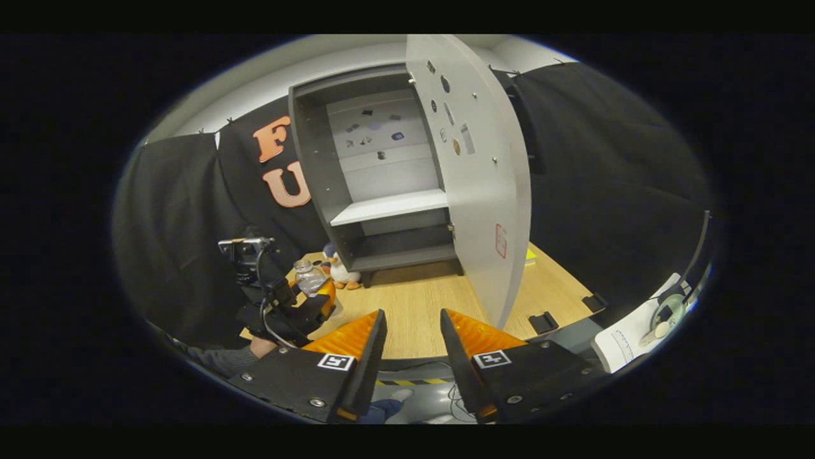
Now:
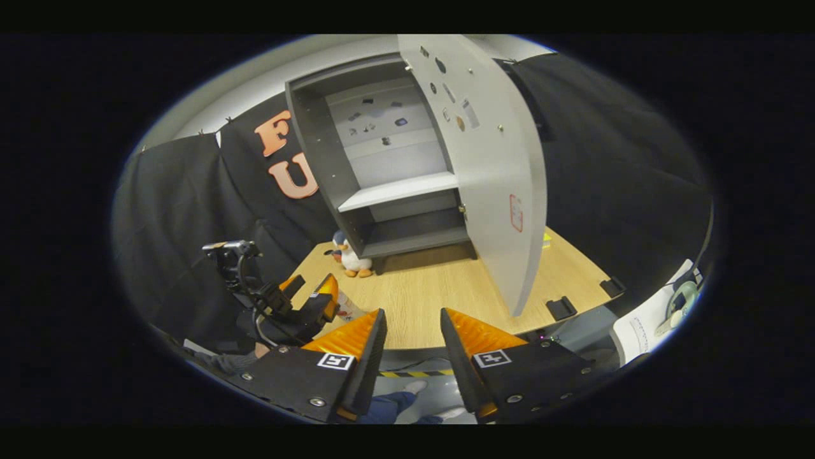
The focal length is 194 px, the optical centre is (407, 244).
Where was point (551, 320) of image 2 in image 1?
[533, 333]
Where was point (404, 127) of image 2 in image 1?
[400, 141]
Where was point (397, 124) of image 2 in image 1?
[394, 138]
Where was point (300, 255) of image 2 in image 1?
[288, 265]
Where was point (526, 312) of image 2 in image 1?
[509, 325]
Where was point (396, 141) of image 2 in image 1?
[391, 155]
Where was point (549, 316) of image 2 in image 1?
[531, 330]
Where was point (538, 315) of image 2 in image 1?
[521, 329]
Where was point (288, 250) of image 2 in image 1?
[276, 259]
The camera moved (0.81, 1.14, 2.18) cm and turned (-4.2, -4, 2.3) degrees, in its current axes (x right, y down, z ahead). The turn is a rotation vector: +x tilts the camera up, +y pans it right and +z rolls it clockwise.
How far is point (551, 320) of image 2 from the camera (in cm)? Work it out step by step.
In image 1: (533, 333)
Lens distortion: too large to triangulate
Estimated depth: about 32.9 cm
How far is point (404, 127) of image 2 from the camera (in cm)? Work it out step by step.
In image 1: (400, 141)
Lens distortion: too large to triangulate
Estimated depth: about 70.1 cm
